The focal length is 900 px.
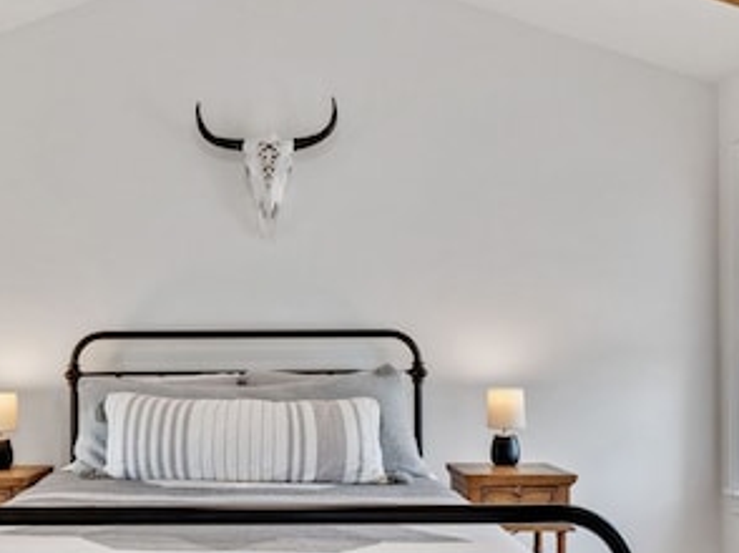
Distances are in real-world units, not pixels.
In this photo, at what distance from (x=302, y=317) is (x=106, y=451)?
123 cm

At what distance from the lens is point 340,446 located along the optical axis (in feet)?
11.0

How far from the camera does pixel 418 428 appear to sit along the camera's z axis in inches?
167

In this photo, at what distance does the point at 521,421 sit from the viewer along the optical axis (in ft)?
13.4

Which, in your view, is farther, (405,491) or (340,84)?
(340,84)

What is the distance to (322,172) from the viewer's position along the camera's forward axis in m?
4.40

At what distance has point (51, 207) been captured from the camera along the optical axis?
4236 mm

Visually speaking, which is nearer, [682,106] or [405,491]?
[405,491]

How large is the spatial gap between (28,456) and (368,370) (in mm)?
1700

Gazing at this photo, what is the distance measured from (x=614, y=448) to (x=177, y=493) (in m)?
2.34

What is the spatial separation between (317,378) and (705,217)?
2103 millimetres

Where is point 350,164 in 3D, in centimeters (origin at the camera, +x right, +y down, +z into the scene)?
(-10, -53, 442)

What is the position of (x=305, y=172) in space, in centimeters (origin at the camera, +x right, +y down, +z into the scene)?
(-32, -50, 439)

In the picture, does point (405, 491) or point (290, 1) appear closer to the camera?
point (405, 491)

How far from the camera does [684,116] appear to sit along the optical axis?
15.3ft

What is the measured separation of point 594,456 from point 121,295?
241 centimetres

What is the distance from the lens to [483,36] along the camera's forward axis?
4599mm

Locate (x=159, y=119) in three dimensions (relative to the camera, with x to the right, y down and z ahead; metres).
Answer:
(-1.02, -0.76, 4.34)

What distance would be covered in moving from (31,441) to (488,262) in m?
2.38

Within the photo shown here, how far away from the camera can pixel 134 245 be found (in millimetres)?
4259

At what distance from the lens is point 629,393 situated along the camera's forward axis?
14.7 feet
